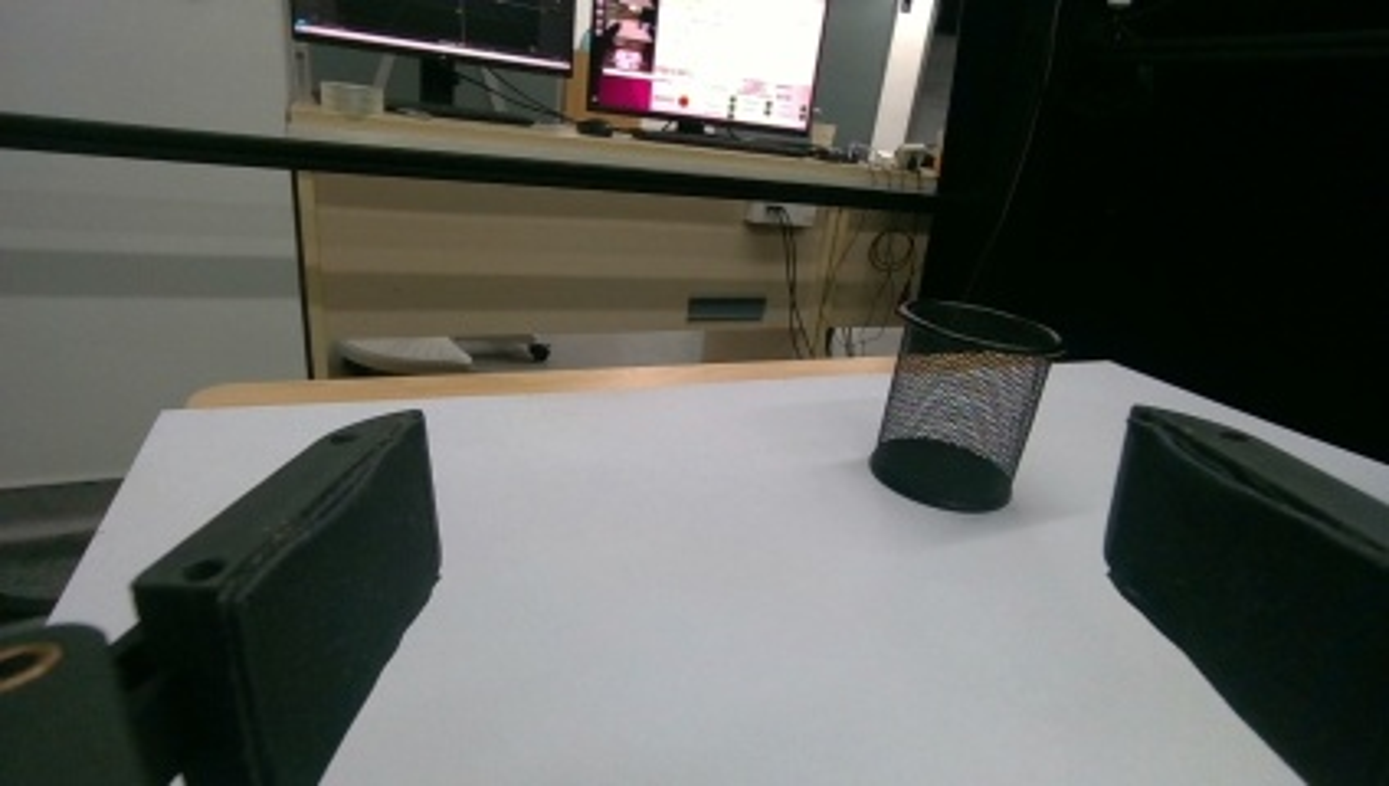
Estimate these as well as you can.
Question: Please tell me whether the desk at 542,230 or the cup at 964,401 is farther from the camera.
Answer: desk

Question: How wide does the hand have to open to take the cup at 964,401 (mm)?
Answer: 76

